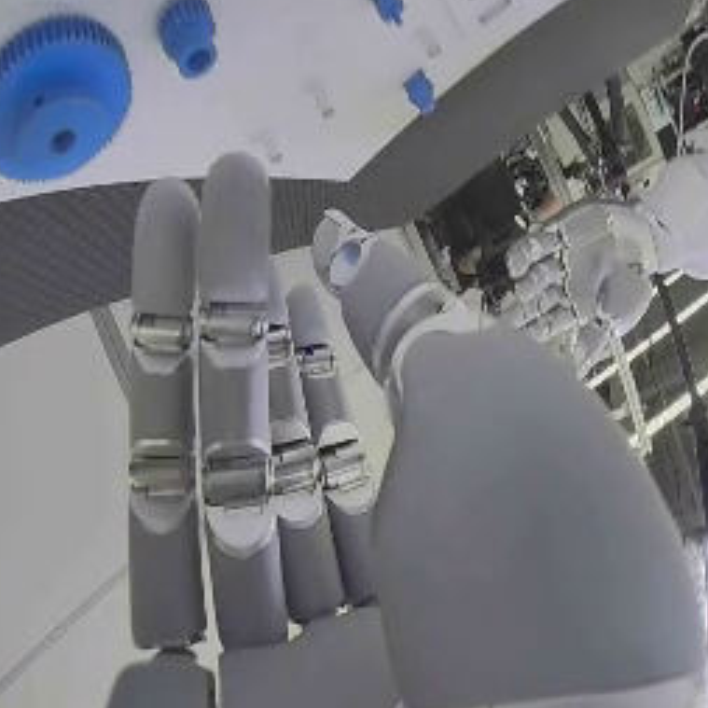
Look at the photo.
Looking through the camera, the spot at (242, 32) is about 15 cm away.
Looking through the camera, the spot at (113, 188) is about 20 cm away.
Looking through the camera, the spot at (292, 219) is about 42 cm away.
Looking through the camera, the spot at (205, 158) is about 23 cm away.
